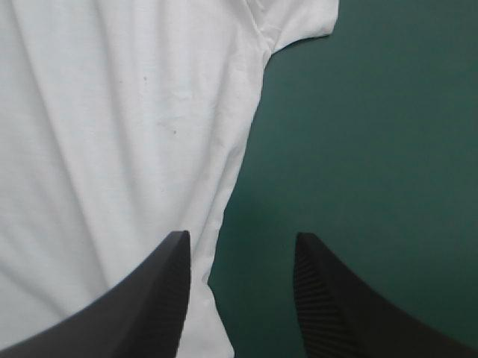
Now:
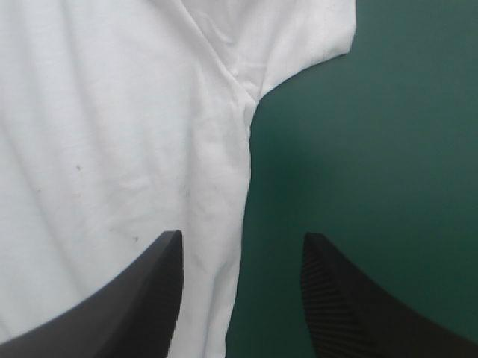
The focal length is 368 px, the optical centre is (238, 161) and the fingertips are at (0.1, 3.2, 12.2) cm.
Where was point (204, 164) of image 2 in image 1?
[232, 82]
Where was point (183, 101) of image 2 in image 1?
[224, 46]
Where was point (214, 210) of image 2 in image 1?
[235, 111]
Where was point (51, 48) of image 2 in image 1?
out of view
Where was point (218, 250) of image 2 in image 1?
[233, 137]
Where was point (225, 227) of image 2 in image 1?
[240, 123]
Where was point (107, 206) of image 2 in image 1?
[159, 107]
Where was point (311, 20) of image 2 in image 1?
[311, 12]
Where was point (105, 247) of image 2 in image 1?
[152, 134]
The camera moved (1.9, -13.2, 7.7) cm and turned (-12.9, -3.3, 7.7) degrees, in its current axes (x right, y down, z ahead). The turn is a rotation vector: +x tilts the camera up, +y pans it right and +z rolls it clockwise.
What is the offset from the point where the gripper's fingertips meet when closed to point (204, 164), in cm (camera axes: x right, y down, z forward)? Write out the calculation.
Match in image 1: (232, 82)
Lens distortion: small
Without the rotation = (232, 82) rotated by (12.9, 3.3, -7.7) degrees = (236, -10)
Shift in y = -10 − 164 = -174 px
Pixels from centre = -10 − 161 = -171 px
Depth = (focal length × move down − pixels from centre × move ahead) / shift = (368 × (-13.2) − (-171) × 7.7) / (-174) = (-4857.6 − (-1316.7)) / (-174) = -3540.9 / (-174) = 20.4 cm
Right of the camera = (x − centre x) × depth / focal length = (204 − 238) × 20.4 / 368 = -1.9 cm
Down from the camera = (y − centre y) × depth / focal length = (164 − 161) × 20.4 / 368 = 0.2 cm
From the fingertips = (right, down, depth) − fingertips = (-1.9, 0.2, 20.4) − (0.1, 3.2, 12.2) = (-2.0, -3.0, 8.2) cm
If I closed now, would that point be between the fingertips? no
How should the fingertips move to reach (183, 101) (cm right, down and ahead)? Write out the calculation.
Match in image 1: (224, 46)
Lens distortion: small
Without the rotation = (224, 46) rotated by (12.9, 3.3, -7.7) degrees = (222, -51)
Shift in y = -51 − 101 = -152 px
Pixels from centre = -51 − 161 = -212 px
Depth = (focal length × move down − pixels from centre × move ahead) / shift = (368 × (-13.2) − (-212) × 7.7) / (-152) = (-4857.6 − (-1632.4)) / (-152) = -3225.2 / (-152) = 21.2 cm
Right of the camera = (x − centre x) × depth / focal length = (183 − 238) × 21.2 / 368 = -3.2 cm
Down from the camera = (y − centre y) × depth / focal length = (101 − 161) × 21.2 / 368 = -3.5 cm
From the fingertips = (right, down, depth) − fingertips = (-3.2, -3.5, 21.2) − (0.1, 3.2, 12.2) = (-3.3, -6.7, 9.0) cm
If I closed now, would that point be between the fingertips? no
